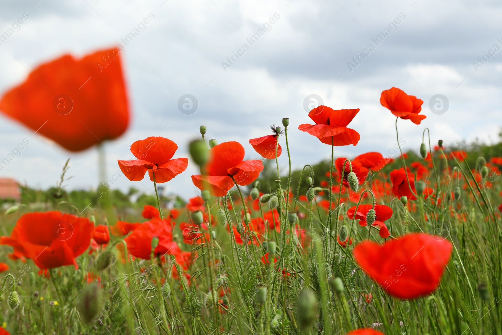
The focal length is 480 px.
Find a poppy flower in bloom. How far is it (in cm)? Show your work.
Location: (405, 263)
Edge pixels: (357, 263), (448, 262)
Apparent size = √((448 - 357)² + (263 - 262)²) = 91 px
Actual size ≈ 6.5 cm
Depth = focal length · actual size / apparent size = 480 · 6.5 / 91 = 34.3 cm
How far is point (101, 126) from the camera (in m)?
0.349
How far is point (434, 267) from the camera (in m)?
0.343
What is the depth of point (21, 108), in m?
0.332
